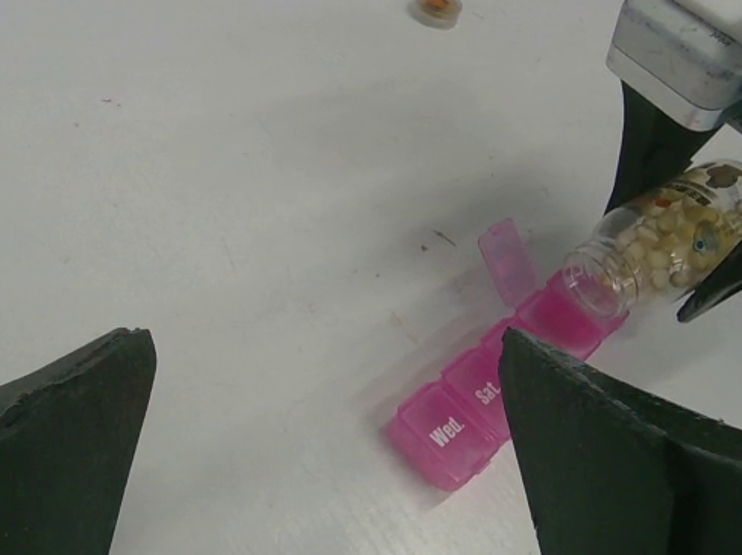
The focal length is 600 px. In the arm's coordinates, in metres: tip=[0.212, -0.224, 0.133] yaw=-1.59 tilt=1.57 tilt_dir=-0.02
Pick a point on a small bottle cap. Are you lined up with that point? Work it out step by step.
Small bottle cap: at (437, 8)
Going straight down, the gripper lands at: (267, 496)
Error right in the picture ≈ 0.107 m
Error up in the picture ≈ 0.383 m
Picture right, in the arm's axes = (cos(yaw), sin(yaw)) = (cos(-1.59), sin(-1.59)) = (-0.019, -1.000)
Picture up, in the arm's axes = (-sin(yaw), cos(yaw)) = (1.000, -0.019)
Move = error right × picture right + error up × picture up = 0.107 × (-0.019, -1.000) + 0.383 × (1.000, -0.019) = (0.381, -0.114) m
New position = tip + move = (0.212, -0.224) + (0.381, -0.114) = (0.593, -0.338) m
Distance to move = √(0.381² + (-0.114)²) = 0.398 m
Lined up (within 0.02 m)? 0.398 ≥ 0.02, so no
